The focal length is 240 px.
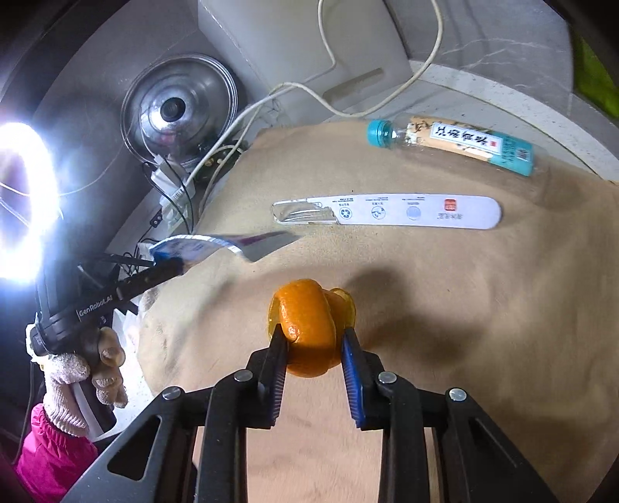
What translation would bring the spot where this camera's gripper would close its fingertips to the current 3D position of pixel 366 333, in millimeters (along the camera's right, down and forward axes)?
(39, 10, 34)

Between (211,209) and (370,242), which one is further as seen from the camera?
(211,209)

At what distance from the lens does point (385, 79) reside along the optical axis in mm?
327

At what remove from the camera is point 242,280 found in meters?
0.241

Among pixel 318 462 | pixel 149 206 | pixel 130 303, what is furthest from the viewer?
pixel 149 206

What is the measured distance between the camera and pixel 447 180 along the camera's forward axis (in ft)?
0.627

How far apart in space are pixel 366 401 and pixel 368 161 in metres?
0.246

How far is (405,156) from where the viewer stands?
0.227 m

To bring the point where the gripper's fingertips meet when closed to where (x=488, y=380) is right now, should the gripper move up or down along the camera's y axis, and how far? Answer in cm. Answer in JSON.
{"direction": "down", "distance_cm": 3.5}

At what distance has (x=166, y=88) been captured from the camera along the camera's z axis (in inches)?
13.61

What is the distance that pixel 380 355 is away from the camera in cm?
15.2

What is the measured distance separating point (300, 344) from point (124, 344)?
1.429 ft

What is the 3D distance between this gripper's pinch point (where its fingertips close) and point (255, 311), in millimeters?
103

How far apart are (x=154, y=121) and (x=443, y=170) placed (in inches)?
22.33

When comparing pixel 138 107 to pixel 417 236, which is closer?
pixel 417 236

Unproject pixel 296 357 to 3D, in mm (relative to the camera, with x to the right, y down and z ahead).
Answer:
(-7, 40, 103)

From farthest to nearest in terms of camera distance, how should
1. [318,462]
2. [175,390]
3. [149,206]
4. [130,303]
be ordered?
1. [149,206]
2. [130,303]
3. [318,462]
4. [175,390]

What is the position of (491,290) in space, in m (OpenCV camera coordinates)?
(0.128, 0.016, 0.133)

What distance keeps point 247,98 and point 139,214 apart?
0.432 metres

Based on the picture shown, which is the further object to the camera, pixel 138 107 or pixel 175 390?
pixel 138 107

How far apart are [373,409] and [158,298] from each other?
34.3cm

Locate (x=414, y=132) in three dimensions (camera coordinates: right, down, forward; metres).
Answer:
(0.092, -0.122, 0.175)

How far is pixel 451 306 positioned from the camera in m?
0.144

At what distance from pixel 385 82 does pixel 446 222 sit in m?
0.357

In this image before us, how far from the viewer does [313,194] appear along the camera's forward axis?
0.844 ft

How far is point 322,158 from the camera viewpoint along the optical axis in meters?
0.281

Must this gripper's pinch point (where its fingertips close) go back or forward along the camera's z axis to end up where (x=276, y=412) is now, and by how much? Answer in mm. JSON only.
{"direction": "back", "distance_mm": 61}
